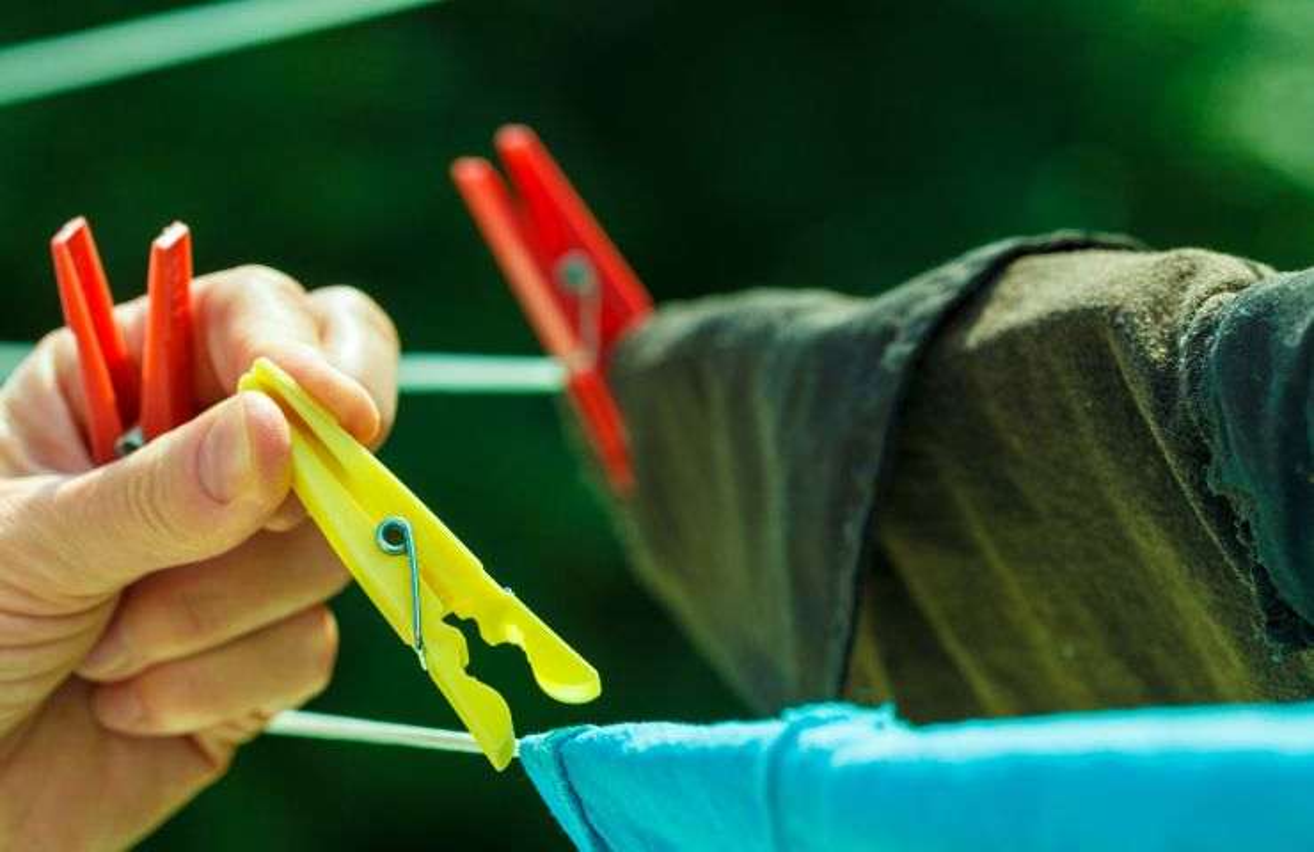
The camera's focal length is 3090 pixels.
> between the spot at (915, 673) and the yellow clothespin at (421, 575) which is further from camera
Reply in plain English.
The spot at (915, 673) is further away.
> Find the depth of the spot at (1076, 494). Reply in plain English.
Looks like 54.0cm.
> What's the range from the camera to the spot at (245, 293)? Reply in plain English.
The depth is 55.0cm.
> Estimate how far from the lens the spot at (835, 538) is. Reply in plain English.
Around 59.6cm.
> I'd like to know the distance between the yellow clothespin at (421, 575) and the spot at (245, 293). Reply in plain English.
About 8.2cm.
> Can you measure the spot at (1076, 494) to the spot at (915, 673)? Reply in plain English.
Just about 9.5cm.
